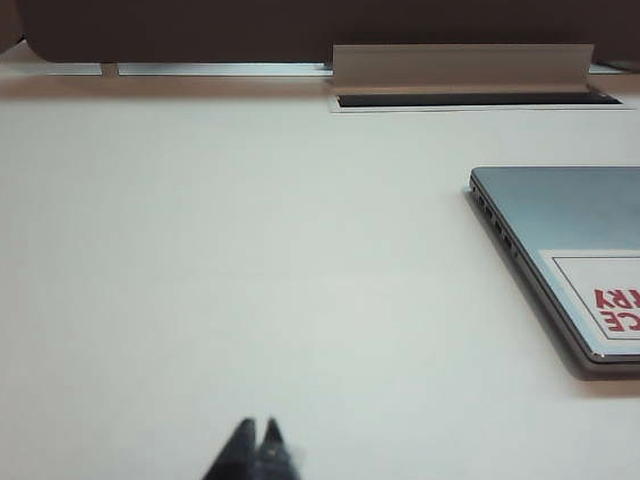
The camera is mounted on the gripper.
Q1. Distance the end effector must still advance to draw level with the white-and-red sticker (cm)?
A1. 20.0cm

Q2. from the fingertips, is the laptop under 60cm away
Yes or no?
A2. yes

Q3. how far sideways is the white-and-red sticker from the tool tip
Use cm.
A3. right 19.5cm

